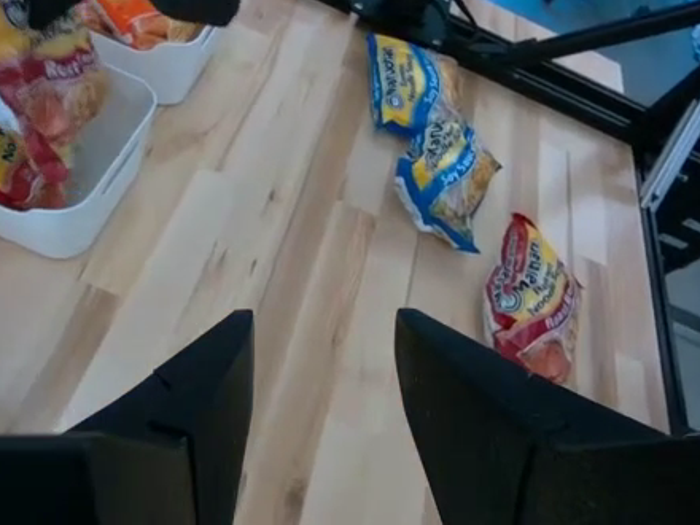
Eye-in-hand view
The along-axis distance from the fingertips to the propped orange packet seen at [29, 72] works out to 8.6 inches.
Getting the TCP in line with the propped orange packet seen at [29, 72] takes 6.1 inches left and 1.9 inches up.
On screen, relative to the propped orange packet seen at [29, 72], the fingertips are lower.
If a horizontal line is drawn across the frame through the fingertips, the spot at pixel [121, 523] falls below it.
